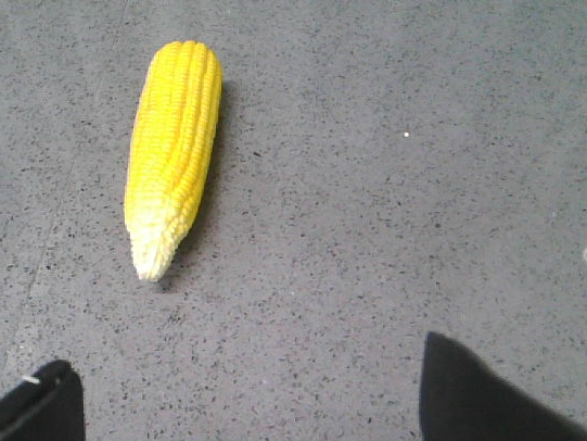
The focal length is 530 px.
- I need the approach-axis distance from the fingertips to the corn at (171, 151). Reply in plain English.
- Only counting the approach direction, the corn at (171, 151) is forward of the fingertip plane by 0.207m.
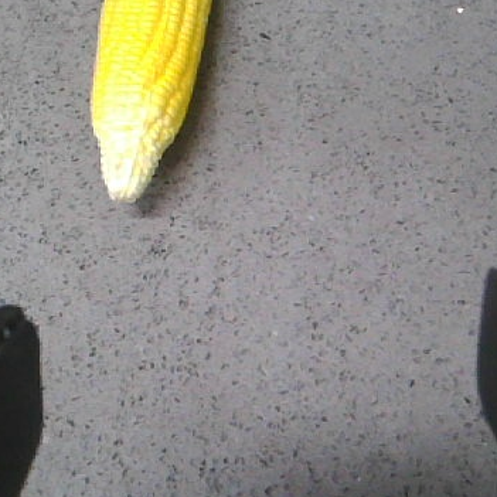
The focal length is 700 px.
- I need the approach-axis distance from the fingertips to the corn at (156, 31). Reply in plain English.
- Only counting the approach direction, the corn at (156, 31) is forward of the fingertip plane by 0.207m.
